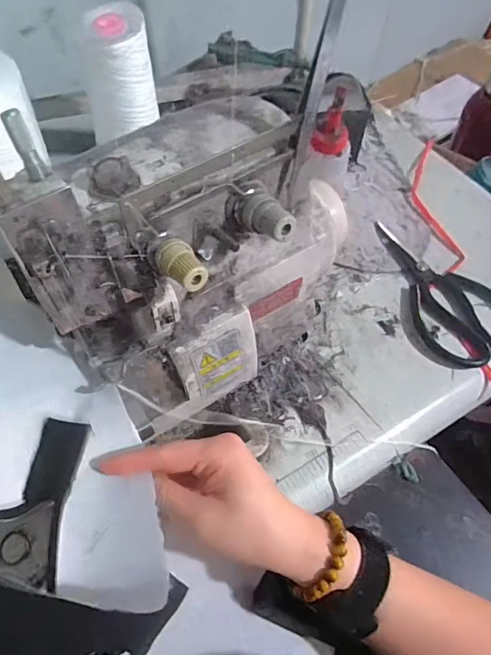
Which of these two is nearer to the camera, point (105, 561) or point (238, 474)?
point (105, 561)

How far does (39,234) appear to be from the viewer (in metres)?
0.25

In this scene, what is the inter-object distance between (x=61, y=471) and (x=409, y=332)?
14.40 inches

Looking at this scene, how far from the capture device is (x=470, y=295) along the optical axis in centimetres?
51.9

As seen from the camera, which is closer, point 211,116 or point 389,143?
point 211,116

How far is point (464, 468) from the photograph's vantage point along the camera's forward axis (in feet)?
2.32

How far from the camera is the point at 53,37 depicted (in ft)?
2.06

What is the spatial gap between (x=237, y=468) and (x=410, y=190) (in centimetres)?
43.2

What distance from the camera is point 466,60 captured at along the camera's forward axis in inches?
45.59

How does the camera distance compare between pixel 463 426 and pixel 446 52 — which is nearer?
pixel 463 426

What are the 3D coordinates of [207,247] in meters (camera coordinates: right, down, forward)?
(-0.028, -0.053, 0.320)

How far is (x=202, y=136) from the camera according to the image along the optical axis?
12.87 inches

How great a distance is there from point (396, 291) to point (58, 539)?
1.352 feet

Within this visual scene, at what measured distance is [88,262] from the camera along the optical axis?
0.28m

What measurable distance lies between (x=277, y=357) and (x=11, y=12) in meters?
0.55

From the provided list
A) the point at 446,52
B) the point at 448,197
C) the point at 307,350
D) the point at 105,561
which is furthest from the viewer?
the point at 446,52

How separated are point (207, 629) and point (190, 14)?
0.84 metres

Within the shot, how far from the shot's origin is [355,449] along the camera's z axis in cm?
43.3

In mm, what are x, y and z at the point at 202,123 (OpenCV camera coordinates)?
(-32, -142, 336)

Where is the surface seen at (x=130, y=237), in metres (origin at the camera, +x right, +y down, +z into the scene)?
(-0.072, -0.054, 0.283)

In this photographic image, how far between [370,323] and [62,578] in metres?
0.38

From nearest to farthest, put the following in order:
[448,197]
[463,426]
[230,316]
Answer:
[230,316] → [448,197] → [463,426]

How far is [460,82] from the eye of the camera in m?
1.06
